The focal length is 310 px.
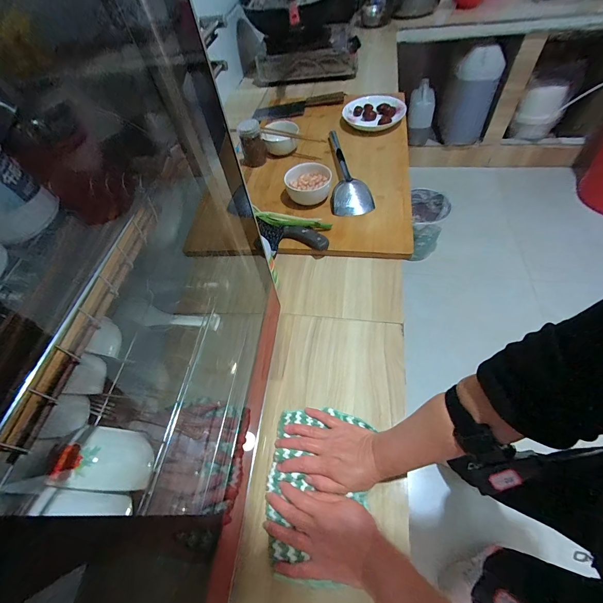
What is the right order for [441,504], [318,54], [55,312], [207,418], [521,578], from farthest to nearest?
[318,54] > [441,504] > [521,578] > [207,418] > [55,312]

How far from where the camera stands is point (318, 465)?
1.354ft

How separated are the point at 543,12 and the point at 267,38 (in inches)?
48.26

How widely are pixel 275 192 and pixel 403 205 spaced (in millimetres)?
321

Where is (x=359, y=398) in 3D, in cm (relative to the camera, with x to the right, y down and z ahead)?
(9.3, 15.6, 49.6)

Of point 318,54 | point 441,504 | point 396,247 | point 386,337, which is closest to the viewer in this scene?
point 386,337

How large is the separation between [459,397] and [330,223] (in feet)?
1.433

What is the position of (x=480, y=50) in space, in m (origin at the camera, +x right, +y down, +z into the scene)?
(0.817, -1.150, 1.409)

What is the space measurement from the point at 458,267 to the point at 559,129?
894mm

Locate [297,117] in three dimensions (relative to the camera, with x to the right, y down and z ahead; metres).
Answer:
(-0.014, -0.577, 0.965)

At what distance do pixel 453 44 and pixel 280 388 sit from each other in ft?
5.512

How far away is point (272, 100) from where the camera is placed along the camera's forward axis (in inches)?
42.00

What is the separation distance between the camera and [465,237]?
1.478 metres

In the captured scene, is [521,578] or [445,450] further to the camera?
[521,578]

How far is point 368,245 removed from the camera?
0.624 m

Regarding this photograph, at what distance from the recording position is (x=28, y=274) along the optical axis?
31.6 cm

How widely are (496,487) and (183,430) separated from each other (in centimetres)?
39.6

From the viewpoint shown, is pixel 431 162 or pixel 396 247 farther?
pixel 431 162

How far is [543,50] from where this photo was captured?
1357 millimetres

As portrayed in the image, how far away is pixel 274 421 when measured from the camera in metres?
0.478

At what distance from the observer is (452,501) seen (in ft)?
3.107

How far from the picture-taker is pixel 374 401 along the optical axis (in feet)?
1.605

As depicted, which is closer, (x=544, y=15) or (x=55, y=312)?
(x=55, y=312)
